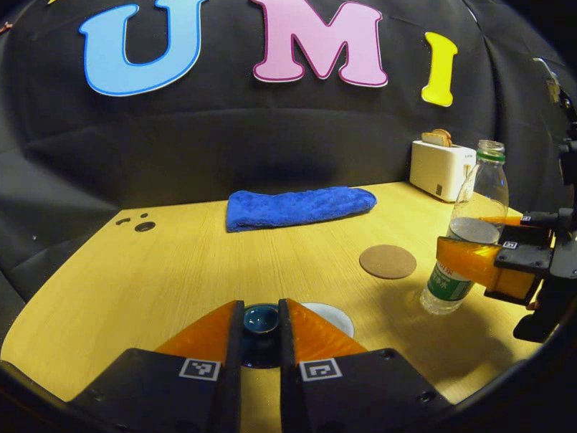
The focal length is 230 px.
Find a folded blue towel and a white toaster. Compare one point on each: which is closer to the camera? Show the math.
Folded blue towel: pixel (299, 206), depth ≈ 53.4 cm
White toaster: pixel (440, 168), depth ≈ 47.2 cm
Compare the depths: 47.2 < 53.4
Answer: white toaster
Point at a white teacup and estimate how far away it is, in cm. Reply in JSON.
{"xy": [332, 316], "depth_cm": 18.2}
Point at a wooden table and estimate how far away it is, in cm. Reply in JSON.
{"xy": [169, 272], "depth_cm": 33.6}
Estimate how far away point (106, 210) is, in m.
0.574
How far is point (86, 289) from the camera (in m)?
0.271
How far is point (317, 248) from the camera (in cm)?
38.3
